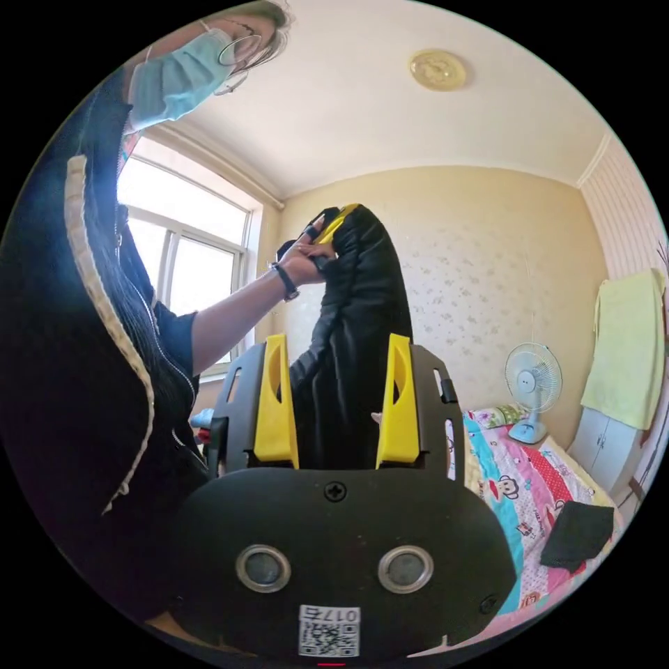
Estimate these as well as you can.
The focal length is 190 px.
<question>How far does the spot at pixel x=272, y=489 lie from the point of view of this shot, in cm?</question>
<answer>4.4 centimetres</answer>
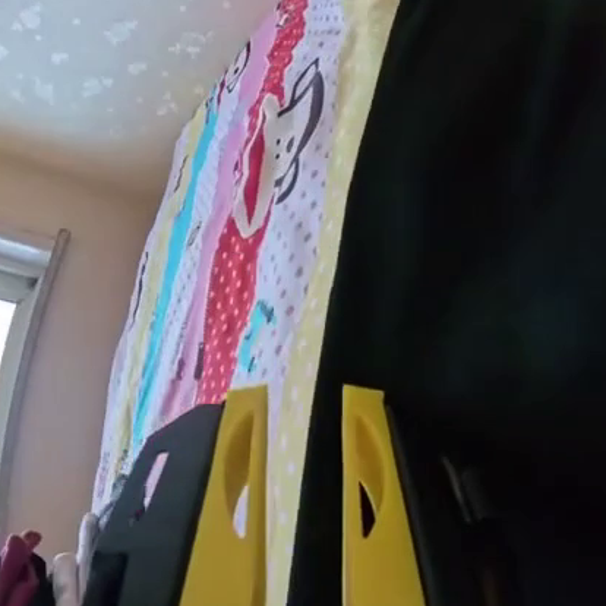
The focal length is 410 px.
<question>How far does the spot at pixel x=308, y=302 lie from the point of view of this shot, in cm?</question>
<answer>25.7 centimetres</answer>
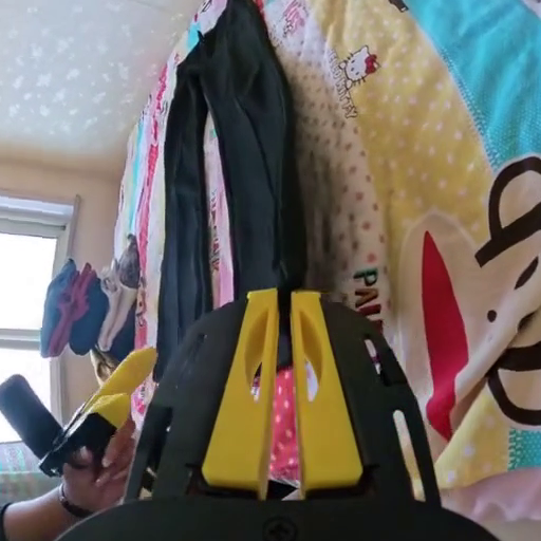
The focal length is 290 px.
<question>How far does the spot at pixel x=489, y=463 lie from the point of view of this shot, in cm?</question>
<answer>12.2 centimetres</answer>
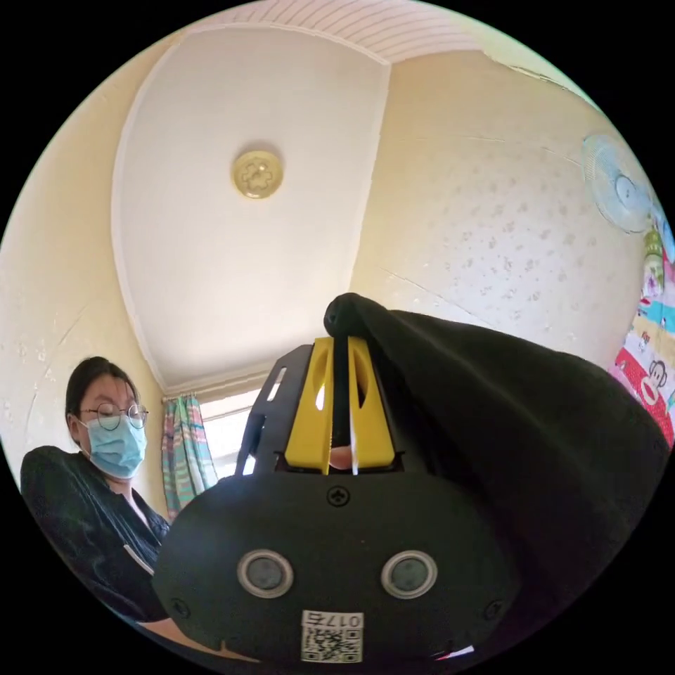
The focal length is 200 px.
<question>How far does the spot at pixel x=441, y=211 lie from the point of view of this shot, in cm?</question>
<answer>101.8 centimetres</answer>
